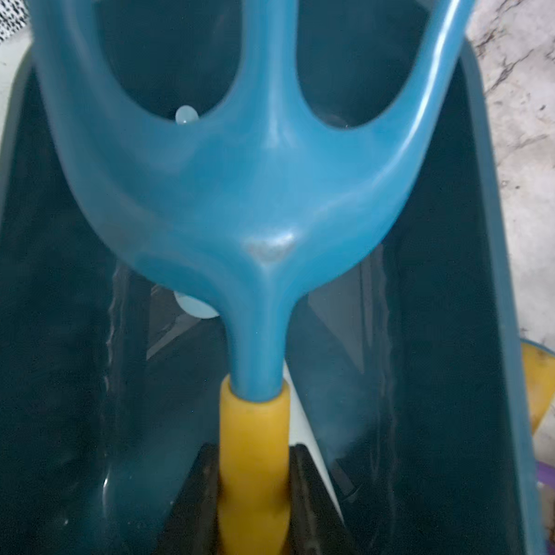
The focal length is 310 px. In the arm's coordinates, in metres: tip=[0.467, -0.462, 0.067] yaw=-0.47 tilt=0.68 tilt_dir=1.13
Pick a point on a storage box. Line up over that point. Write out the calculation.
Storage box: pixel (26, 361)
Going straight down, the gripper lands at: (249, 457)
Offset right in the image ≈ -0.079 m
Offset up in the image ≈ 0.026 m
Image right, in the arm's axes = (cos(yaw), sin(yaw)) = (cos(-0.47), sin(-0.47)) = (0.892, -0.453)
Image up, in the arm's axes = (-sin(yaw), cos(yaw)) = (0.453, 0.892)
Move = offset right × image right + offset up × image up = -0.079 × (0.892, -0.453) + 0.026 × (0.453, 0.892) = (-0.059, 0.059) m
New position = tip + move = (0.467, -0.462) + (-0.059, 0.059) = (0.408, -0.403) m
Length of the move = √((-0.059)² + 0.059²) = 0.083 m
Already lined up (within 0.02 m)? 0.083 ≥ 0.02, so no
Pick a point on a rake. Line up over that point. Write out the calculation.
Rake: pixel (250, 201)
Going straight down, the gripper lands at: (249, 457)
Offset right in the image ≈ 0.002 m
Offset up in the image ≈ 0.056 m
Image right, in the arm's axes = (cos(yaw), sin(yaw)) = (cos(-0.47), sin(-0.47)) = (0.892, -0.453)
Image up, in the arm's axes = (-sin(yaw), cos(yaw)) = (0.453, 0.892)
Move = offset right × image right + offset up × image up = 0.002 × (0.892, -0.453) + 0.056 × (0.453, 0.892) = (0.027, 0.049) m
New position = tip + move = (0.467, -0.462) + (0.027, 0.049) = (0.494, -0.413) m
Length of the move = √(0.027² + 0.049²) = 0.056 m
Already lined up (within 0.02 m)? 0.056 ≥ 0.02, so no
